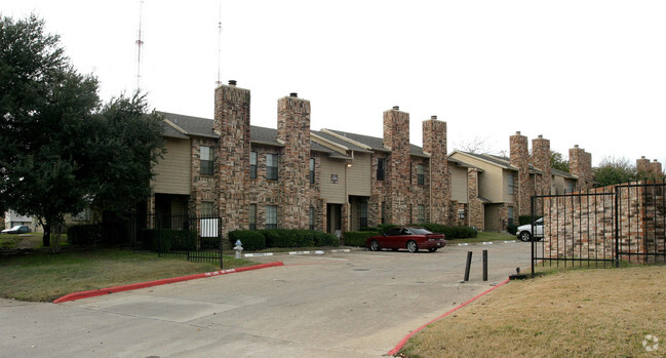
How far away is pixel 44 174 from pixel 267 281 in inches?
381

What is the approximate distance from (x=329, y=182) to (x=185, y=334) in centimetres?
2403

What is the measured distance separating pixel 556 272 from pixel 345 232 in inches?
792

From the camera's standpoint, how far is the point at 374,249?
97.0 feet

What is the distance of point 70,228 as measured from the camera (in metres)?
29.7

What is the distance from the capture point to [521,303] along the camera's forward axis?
31.4 feet

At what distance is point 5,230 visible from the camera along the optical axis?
2702 inches

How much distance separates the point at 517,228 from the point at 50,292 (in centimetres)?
3284

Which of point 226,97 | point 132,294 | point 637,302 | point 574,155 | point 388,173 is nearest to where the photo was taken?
point 637,302

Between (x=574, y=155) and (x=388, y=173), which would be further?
(x=574, y=155)

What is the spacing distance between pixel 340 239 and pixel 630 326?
26078 mm

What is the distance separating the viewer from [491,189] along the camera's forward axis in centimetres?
4519

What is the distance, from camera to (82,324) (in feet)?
33.9

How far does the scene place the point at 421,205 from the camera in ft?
125

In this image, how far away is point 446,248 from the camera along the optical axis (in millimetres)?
30828

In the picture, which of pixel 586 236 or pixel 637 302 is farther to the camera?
pixel 586 236

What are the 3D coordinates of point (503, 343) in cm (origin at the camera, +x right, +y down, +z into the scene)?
(238, 229, 733)

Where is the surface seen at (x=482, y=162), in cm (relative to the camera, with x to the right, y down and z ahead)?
(1317, -144, 4612)

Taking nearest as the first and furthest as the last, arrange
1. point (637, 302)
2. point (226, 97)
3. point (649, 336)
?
point (649, 336), point (637, 302), point (226, 97)

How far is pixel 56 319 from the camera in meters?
10.9

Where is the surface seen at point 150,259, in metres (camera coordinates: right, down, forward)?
(-7.13, 3.12, 20.48)

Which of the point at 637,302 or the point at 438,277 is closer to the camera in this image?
the point at 637,302

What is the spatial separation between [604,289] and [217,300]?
8534mm
